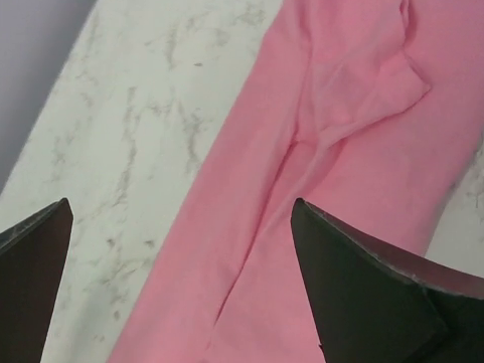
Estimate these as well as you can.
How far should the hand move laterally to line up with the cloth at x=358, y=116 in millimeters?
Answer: right by 158
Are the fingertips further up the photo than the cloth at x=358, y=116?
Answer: no
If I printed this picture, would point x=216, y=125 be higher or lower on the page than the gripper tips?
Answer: higher
